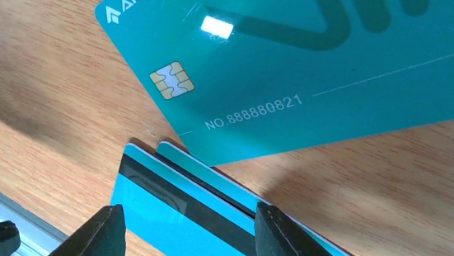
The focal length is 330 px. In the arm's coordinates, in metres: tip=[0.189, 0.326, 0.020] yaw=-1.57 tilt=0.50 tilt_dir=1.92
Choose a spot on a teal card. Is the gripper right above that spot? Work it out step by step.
Teal card: at (286, 30)
Going straight down, the gripper lands at: (205, 197)
Gap right in the image ~ 0.016 m
Gap up in the image ~ 0.058 m
Image right, in the arm's axes = (cos(yaw), sin(yaw)) = (cos(-1.57), sin(-1.57)) = (0.001, -1.000)
Image up, in the arm's axes = (-sin(yaw), cos(yaw)) = (1.000, 0.001)
Move = gap right * image right + gap up * image up = 0.016 * (0.001, -1.000) + 0.058 * (1.000, 0.001) = (0.058, -0.016) m
New position = tip + move = (0.189, 0.326) + (0.058, -0.016) = (0.247, 0.310) m
Length of the move = sqrt(0.058**2 + (-0.016)**2) = 0.060 m
Lined up (within 0.02 m)? 0.060 >= 0.02, so no
